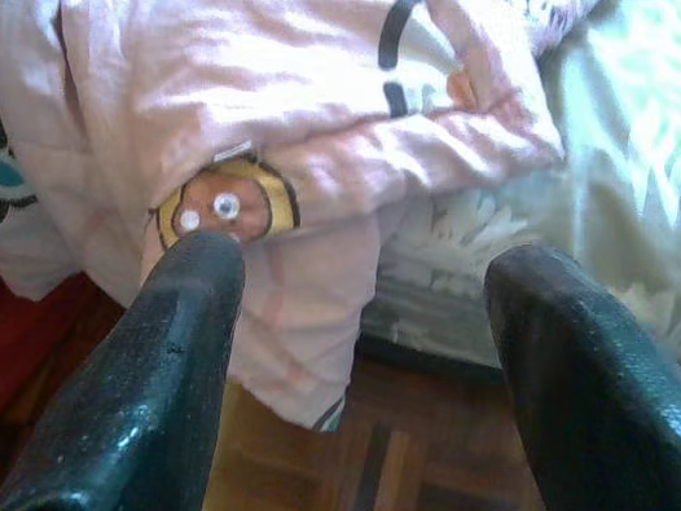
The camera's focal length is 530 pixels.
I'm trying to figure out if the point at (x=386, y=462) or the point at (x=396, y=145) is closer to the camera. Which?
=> the point at (x=396, y=145)
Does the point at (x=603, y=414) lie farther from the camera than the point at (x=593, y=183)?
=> no
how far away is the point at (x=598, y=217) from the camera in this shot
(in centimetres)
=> 32.7 cm
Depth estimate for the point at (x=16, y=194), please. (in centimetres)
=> 37.1 cm
